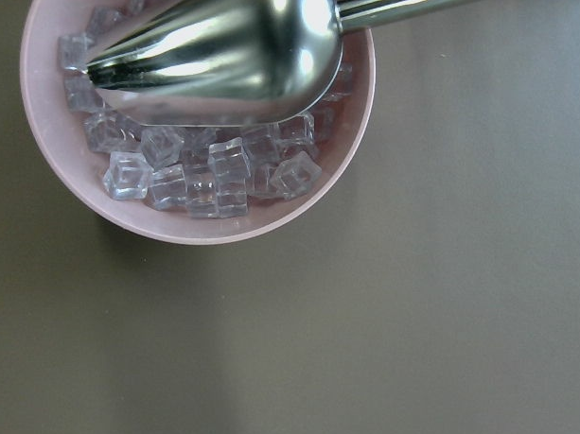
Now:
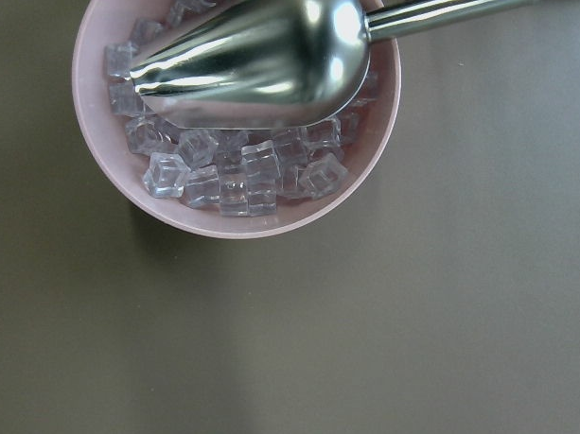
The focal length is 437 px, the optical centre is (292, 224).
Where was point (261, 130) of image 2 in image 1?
[229, 127]
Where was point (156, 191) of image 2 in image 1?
[117, 193]
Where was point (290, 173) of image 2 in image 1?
[261, 172]
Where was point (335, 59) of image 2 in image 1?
[304, 50]
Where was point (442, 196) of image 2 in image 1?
[423, 193]
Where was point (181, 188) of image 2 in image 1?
[144, 189]
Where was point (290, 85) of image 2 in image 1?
[257, 79]
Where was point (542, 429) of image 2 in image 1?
[525, 432]
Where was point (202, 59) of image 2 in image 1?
[163, 51]
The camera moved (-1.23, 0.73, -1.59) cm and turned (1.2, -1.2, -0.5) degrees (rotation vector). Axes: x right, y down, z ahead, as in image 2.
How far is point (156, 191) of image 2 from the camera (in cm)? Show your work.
Match in image 1: (117, 193)
Lens distortion: small
Without the rotation = (117, 193) rotated by (-1.2, 1.2, 0.5) degrees = (128, 201)
Shift in x = 128 - 156 = -28 px
Pixels from centre = 128 - 292 = -164 px
Depth = (focal length * move right - pixels from centre * move ahead) / shift = (437 * (-1.23) - (-164) * (-1.59)) / (-28) = (-537.51 - 260.76) / (-28) = -798.27 / (-28) = 28.5 cm
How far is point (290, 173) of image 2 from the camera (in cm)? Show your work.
Match in image 1: (261, 172)
Lens distortion: small
Without the rotation = (261, 172) rotated by (-1.2, 1.2, 0.5) degrees = (271, 181)
Shift in x = 271 - 290 = -19 px
Pixels from centre = 271 - 292 = -21 px
Depth = (focal length * move right - pixels from centre * move ahead) / shift = (437 * (-1.23) - (-21) * (-1.59)) / (-19) = (-537.51 - 33.39) / (-19) = -570.9 / (-19) = 30.0 cm
